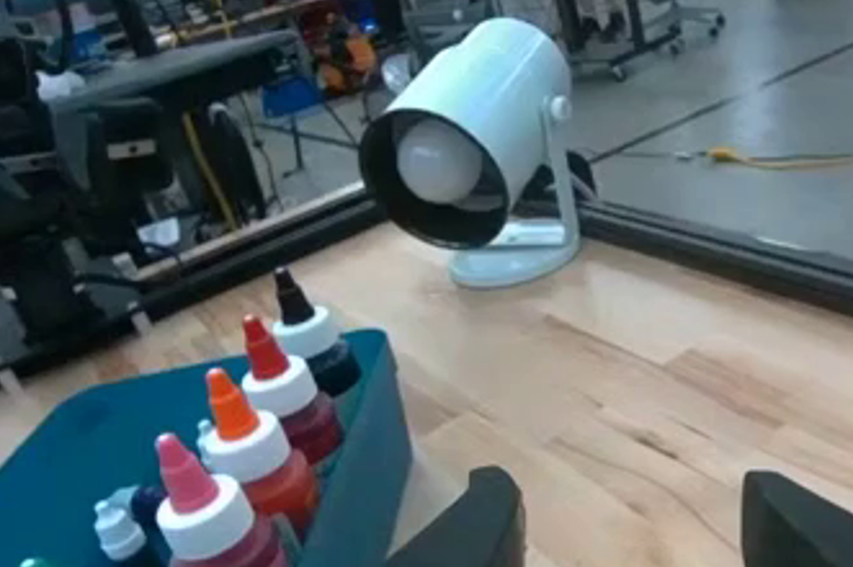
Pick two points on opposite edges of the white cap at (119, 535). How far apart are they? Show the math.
Actual size ≈ 3.0 cm
Opposite edges: (97, 502), (132, 556)
Apparent size = sqrt((132 - 97)^2 + (556 - 502)^2) = 64 px
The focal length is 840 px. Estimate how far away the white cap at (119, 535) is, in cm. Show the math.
Distance = focal length * actual size / apparent size = 840 * 3.0 / 64 = 39.4 cm
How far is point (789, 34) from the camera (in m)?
4.140
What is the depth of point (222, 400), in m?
0.296
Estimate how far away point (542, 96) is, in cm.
58.8
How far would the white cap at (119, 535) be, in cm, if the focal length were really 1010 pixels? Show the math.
Distance = focal length * actual size / apparent size = 1010 * 3.0 / 64 = 47.3 cm
